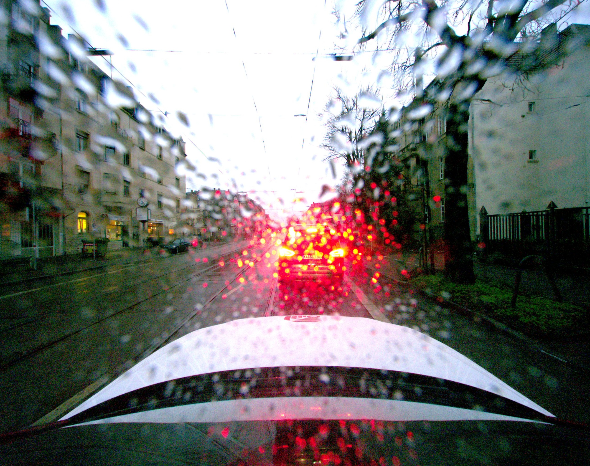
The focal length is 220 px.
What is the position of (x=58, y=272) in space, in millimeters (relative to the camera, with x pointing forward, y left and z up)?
(10410, 11355, -1877)

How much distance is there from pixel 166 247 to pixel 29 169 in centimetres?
1025

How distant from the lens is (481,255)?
9707 mm

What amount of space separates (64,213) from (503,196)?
114 ft

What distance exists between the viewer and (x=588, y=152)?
49.3 ft

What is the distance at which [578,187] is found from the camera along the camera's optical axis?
15.4 metres

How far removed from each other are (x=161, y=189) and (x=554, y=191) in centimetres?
4150

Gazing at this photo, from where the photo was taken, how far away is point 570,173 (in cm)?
1587

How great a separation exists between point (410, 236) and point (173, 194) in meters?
33.6

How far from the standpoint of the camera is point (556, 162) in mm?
16681

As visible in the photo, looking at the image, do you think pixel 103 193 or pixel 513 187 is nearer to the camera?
pixel 513 187

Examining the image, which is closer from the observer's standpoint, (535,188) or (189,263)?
(189,263)

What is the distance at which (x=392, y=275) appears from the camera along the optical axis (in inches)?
312

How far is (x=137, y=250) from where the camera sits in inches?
862

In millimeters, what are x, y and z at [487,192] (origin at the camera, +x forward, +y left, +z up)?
(17462, -14857, 3040)

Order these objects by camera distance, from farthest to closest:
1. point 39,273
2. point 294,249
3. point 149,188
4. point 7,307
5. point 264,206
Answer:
point 264,206
point 149,188
point 7,307
point 39,273
point 294,249

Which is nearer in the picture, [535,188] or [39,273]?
[39,273]

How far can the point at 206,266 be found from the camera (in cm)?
1055

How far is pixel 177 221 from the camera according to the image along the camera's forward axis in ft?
116

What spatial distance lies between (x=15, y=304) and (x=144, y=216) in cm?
941

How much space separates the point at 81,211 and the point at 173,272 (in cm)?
1652

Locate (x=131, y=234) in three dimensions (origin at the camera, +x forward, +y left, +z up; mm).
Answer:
(24686, 18716, -328)

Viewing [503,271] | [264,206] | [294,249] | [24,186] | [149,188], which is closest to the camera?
[294,249]
